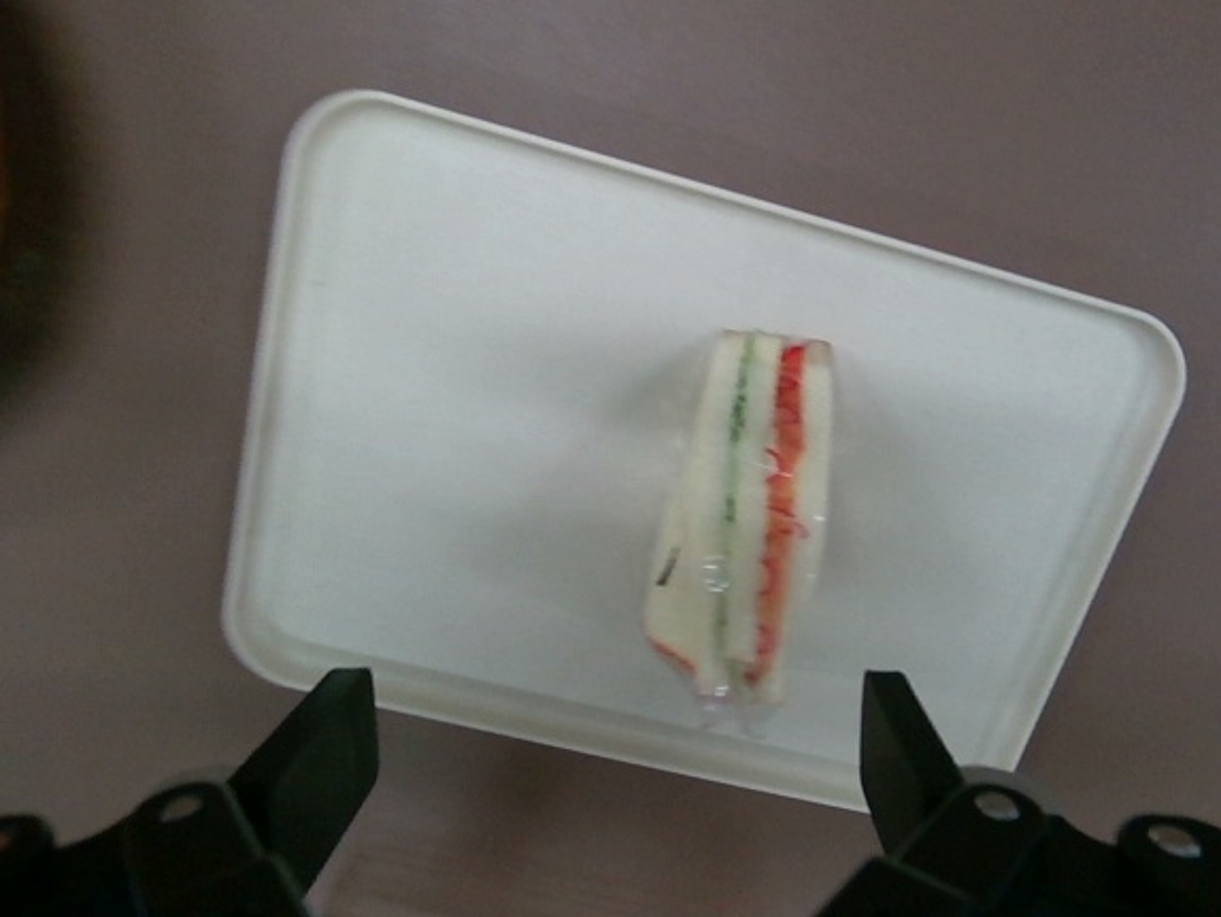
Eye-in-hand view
### Could you tell me whether the tray would fit into a gap 20 cm wide?
nope

### Out of the tray and the sandwich, which is closer in?
Should be the sandwich.

